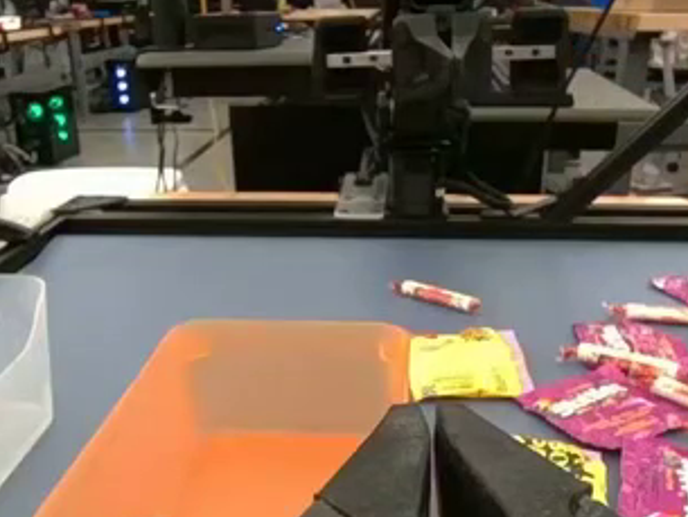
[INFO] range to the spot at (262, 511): 345 millimetres.
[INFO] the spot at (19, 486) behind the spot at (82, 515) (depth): 103 millimetres.
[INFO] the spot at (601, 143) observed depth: 1121 millimetres.
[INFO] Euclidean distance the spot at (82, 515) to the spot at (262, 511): 101 millimetres.
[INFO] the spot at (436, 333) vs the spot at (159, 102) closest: The spot at (436, 333).
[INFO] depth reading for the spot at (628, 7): 2082 millimetres.
